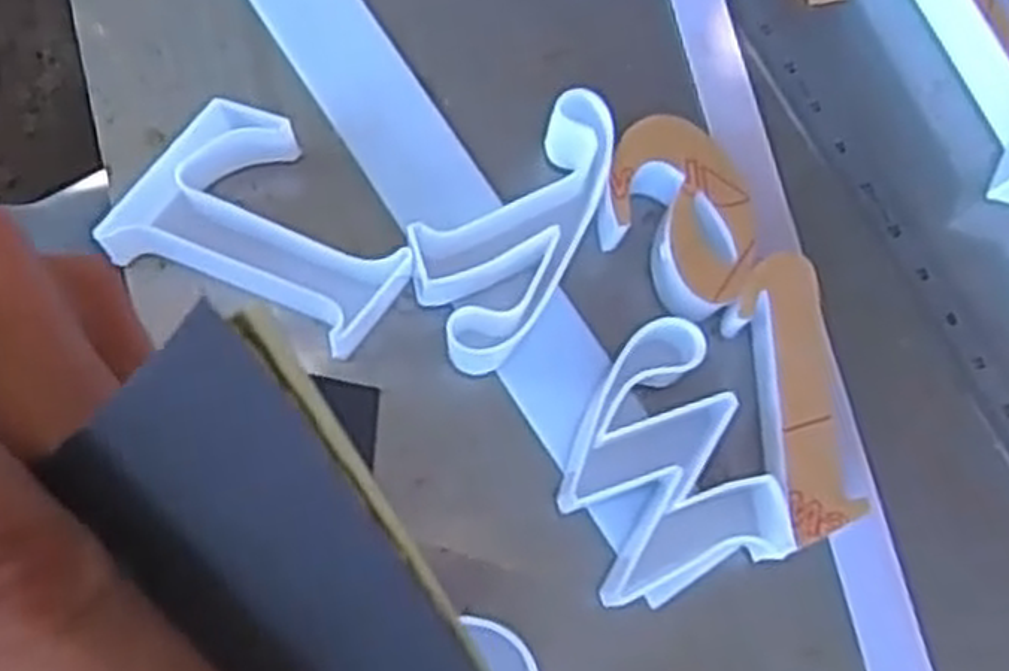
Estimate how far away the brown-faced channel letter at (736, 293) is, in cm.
52.6
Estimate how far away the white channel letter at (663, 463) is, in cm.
49.9
